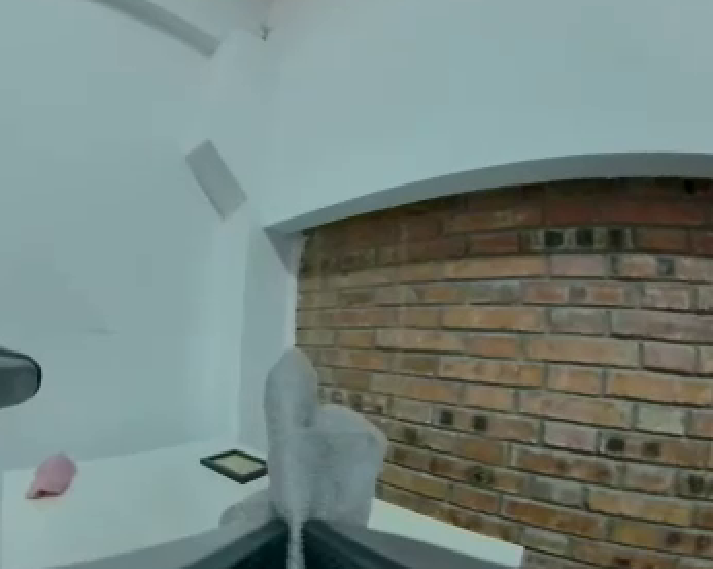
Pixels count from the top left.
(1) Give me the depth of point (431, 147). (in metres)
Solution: roughly 0.695 m
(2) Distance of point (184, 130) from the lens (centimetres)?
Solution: roughly 90.9 cm
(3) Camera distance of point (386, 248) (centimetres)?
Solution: roughly 87.9 cm
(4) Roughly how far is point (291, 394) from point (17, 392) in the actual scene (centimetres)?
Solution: roughly 15.5 cm
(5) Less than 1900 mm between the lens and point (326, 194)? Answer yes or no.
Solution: yes
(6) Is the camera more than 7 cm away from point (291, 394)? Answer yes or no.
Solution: yes
